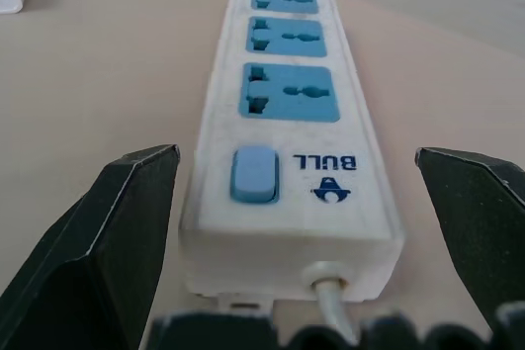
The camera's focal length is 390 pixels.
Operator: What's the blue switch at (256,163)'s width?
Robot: It measures about 0.013m.
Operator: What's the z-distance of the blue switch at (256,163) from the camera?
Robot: Around 0.103m.
